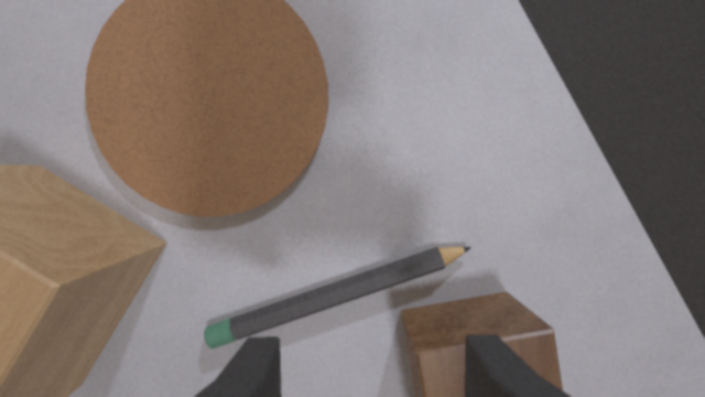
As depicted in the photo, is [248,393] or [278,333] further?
[278,333]

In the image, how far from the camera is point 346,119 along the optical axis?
0.184 m

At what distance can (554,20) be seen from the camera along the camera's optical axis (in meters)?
0.182

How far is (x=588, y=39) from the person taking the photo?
0.600ft

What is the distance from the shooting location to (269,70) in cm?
17.9

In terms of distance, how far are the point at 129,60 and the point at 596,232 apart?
8.17 inches

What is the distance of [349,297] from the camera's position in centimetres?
18.0

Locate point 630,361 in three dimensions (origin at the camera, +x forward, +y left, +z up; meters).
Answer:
(0.192, -0.121, -0.071)

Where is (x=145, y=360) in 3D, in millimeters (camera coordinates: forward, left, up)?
(191, 90, -70)

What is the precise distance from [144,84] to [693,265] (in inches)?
9.59

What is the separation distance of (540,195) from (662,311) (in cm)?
7.4

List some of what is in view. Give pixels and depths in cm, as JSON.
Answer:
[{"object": "pencil", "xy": [331, 296], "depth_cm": 18.0}, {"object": "coaster", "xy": [206, 100], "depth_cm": 18.0}, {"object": "cube", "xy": [474, 315], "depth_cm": 16.7}]

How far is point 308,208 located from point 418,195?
0.153 feet

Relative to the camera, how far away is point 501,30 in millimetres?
182

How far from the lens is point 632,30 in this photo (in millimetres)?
183

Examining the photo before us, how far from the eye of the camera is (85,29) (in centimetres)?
18.2

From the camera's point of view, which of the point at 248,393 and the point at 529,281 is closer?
the point at 248,393

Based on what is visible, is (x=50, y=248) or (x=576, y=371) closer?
(x=50, y=248)
